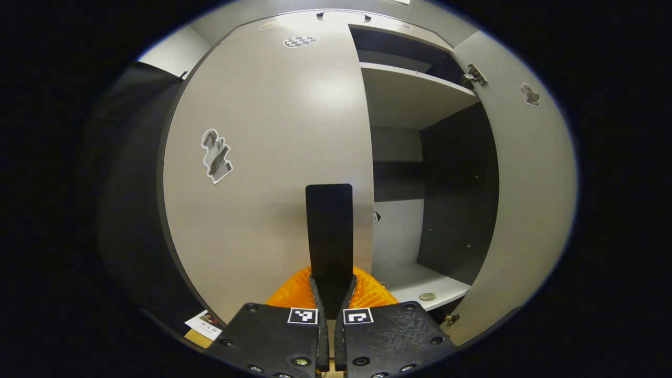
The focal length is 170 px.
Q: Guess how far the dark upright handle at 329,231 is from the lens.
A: 111 millimeters.
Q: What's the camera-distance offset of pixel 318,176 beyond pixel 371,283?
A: 41 millimeters.
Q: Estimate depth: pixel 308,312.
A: 62 millimeters.
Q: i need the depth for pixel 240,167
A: 136 millimeters.
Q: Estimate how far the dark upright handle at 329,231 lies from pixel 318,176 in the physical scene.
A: 57 millimeters.
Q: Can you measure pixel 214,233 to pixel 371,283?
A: 161 millimeters.
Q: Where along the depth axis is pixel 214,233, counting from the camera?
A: 137 millimeters.
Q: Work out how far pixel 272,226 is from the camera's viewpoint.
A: 142 millimeters.
